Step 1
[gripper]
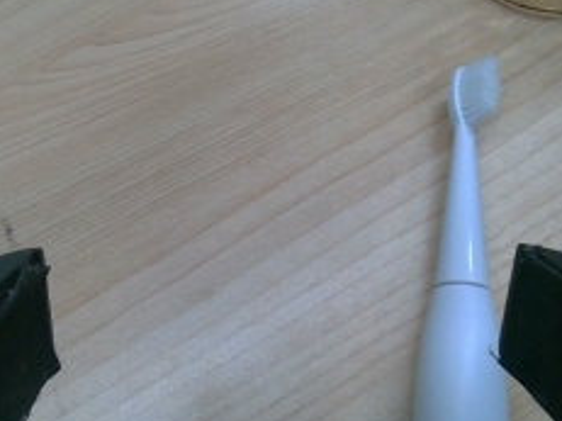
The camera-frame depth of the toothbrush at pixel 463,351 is 14.9 centimetres.
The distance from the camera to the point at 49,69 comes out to 22.1 centimetres.
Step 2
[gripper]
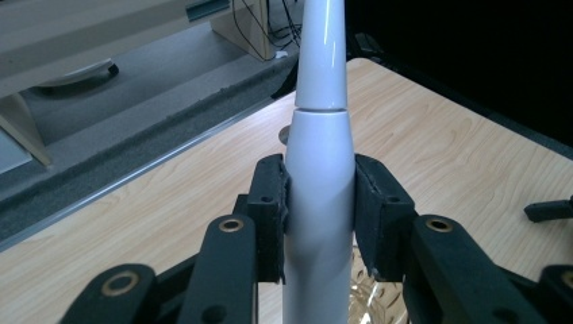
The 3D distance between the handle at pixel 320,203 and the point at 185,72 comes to 170.7 centimetres.
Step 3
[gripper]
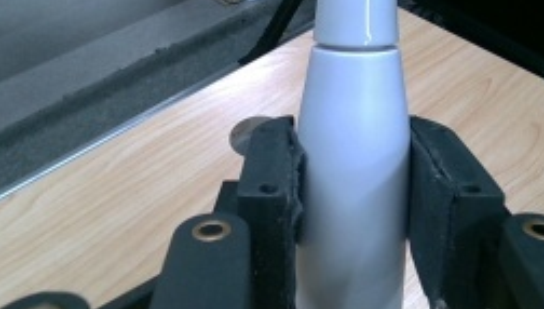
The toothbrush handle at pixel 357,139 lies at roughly 8.9 centimetres from the camera.
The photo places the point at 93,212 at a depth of 36.0 centimetres.
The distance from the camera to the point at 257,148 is 9.3 centimetres.
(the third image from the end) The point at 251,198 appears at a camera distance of 19.3 centimetres.
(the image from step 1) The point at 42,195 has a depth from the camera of 19.6 centimetres.
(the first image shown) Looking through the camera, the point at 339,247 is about 18.4 centimetres away.
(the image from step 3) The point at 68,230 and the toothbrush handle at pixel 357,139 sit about 31.4 centimetres from each other.
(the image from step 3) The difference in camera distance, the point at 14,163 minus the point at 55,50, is -28.7 centimetres.
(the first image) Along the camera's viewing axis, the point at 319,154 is 20.0 centimetres out.
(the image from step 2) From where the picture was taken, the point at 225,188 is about 39.1 centimetres away.
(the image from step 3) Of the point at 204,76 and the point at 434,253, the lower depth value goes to the point at 434,253.
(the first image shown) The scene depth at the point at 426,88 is 21.0 centimetres.
